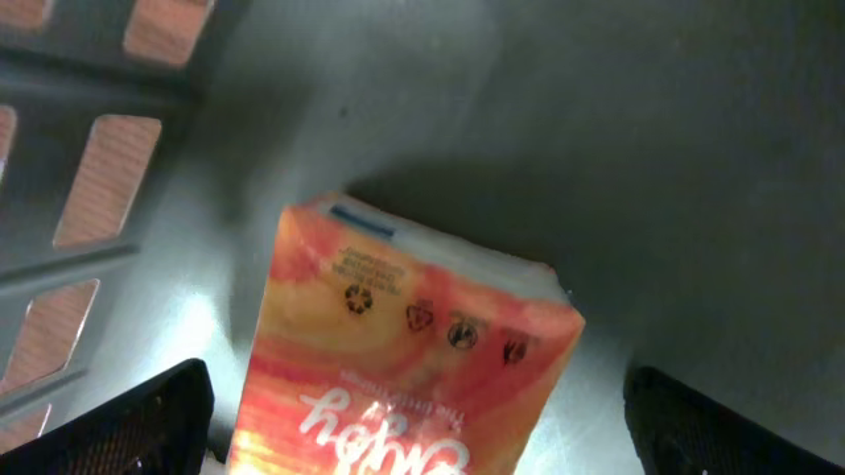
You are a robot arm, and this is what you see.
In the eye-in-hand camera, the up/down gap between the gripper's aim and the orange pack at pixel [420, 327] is three centimetres up.
